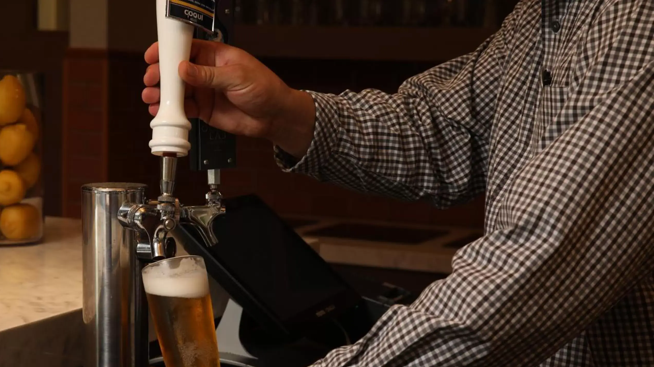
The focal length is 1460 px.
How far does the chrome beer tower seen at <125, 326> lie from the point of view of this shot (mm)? Around 1638 mm.
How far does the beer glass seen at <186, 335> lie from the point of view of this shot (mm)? Around 1554 mm.
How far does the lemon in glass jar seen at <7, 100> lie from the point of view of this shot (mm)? Around 2306 mm.
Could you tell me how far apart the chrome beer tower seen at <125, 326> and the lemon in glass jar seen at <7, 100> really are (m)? Around 0.784 m.
